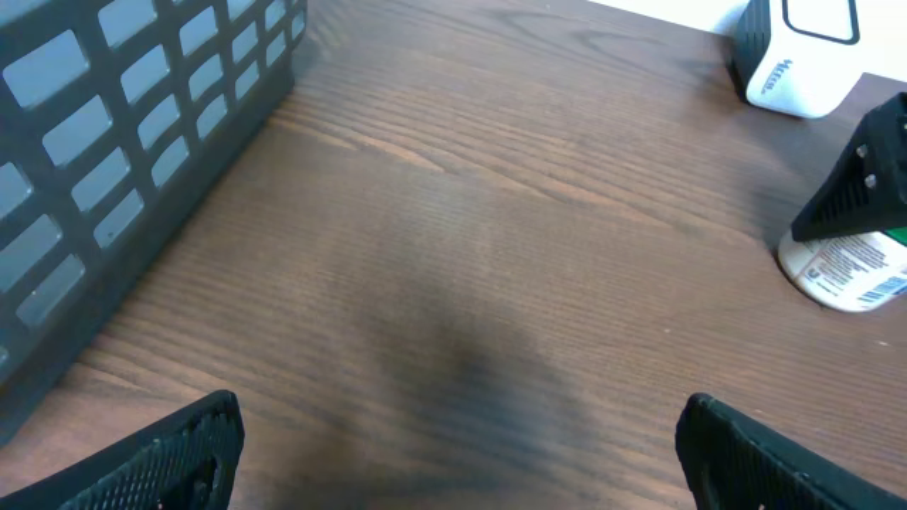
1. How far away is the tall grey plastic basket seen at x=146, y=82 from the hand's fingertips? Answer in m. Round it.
0.17
